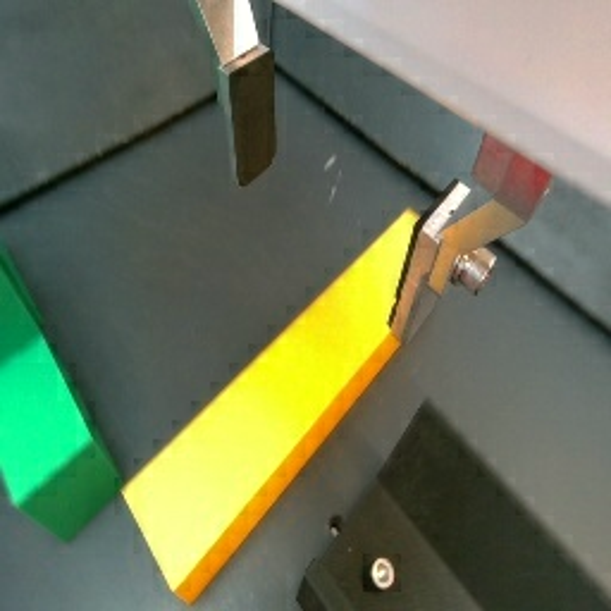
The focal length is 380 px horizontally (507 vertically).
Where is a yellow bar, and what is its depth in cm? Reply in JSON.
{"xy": [199, 500], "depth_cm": 15.1}
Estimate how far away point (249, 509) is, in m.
0.158
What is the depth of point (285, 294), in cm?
25.0
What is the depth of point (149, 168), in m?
0.300
